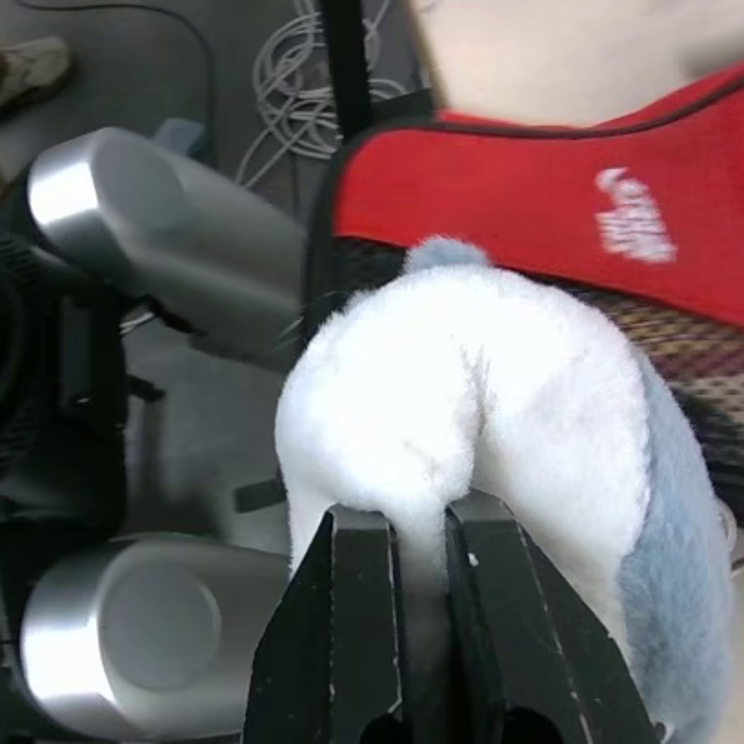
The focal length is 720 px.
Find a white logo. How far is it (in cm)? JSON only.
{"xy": [633, 231], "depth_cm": 18.4}
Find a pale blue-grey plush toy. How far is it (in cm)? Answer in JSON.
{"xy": [461, 377], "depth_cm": 9.5}
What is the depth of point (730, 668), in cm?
10.1
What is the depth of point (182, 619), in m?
0.326
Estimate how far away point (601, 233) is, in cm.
18.5
